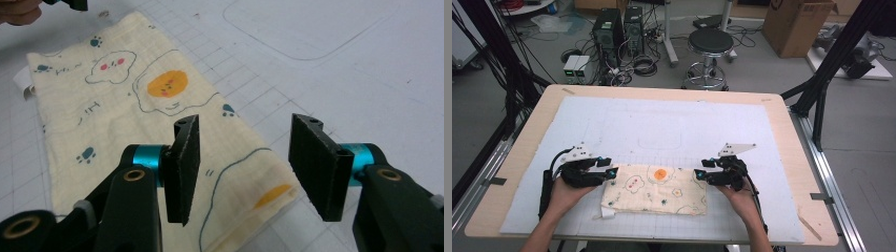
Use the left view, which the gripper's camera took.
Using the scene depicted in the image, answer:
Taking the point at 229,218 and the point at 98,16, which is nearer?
the point at 229,218

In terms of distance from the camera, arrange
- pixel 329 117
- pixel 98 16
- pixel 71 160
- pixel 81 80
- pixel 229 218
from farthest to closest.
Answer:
pixel 98 16, pixel 81 80, pixel 71 160, pixel 329 117, pixel 229 218

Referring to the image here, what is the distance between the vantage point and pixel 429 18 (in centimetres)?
19.9

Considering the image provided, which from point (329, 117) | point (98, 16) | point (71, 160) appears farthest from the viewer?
point (98, 16)

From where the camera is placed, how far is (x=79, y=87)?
0.800 feet

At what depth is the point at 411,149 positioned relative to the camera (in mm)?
139

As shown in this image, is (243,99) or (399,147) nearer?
(399,147)

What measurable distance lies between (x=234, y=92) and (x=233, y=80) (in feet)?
0.051

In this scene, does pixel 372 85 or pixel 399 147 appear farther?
pixel 372 85

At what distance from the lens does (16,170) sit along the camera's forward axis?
7.61 inches

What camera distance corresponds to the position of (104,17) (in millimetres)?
332

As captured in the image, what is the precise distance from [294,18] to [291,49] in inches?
1.91

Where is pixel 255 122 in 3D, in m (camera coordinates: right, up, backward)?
(0.025, 0.003, -0.173)

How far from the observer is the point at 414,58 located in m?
0.178

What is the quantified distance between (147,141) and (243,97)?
83 mm

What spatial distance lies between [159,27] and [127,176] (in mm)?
259

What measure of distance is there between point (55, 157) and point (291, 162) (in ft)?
0.627

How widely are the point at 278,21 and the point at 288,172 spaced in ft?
0.548

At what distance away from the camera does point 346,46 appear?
7.85 inches

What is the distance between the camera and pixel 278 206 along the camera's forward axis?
0.135 m

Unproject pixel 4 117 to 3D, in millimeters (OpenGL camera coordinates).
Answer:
(-225, 8, -240)

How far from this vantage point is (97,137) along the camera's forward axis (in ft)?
0.645

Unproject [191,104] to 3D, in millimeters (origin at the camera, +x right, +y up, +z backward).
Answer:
(-25, 19, -196)
